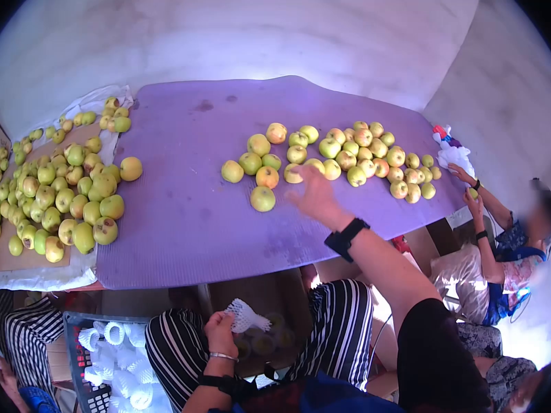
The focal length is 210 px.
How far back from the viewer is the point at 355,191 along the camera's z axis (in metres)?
0.594

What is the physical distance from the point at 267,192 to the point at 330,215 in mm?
181

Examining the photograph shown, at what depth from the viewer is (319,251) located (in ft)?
1.528

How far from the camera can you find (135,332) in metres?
0.404

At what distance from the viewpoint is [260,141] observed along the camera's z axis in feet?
1.784

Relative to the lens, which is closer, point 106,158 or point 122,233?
point 122,233

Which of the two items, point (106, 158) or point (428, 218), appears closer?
point (106, 158)

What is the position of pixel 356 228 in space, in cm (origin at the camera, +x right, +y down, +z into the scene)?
(13.0, 3.4, 32.1)

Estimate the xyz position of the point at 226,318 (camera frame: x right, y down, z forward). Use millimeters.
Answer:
(-97, 221, 369)

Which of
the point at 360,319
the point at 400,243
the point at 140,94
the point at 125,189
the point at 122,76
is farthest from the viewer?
the point at 400,243

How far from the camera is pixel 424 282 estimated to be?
0.763 feet

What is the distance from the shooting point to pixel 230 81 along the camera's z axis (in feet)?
2.684

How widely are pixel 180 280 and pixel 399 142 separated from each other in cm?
96.3

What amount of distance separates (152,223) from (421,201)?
0.864 metres

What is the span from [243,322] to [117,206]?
1.226 feet

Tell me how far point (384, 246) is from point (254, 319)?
319mm

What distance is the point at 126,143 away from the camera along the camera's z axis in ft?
1.731

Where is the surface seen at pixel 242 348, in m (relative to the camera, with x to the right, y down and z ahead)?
(-0.113, 0.493, 0.611)

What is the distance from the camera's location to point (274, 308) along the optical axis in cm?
71.0

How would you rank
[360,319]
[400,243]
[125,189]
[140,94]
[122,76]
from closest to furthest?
1. [360,319]
2. [125,189]
3. [122,76]
4. [140,94]
5. [400,243]

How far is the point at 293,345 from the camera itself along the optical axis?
64.9cm

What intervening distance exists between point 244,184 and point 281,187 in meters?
0.091

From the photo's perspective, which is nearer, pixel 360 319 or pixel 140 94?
pixel 360 319
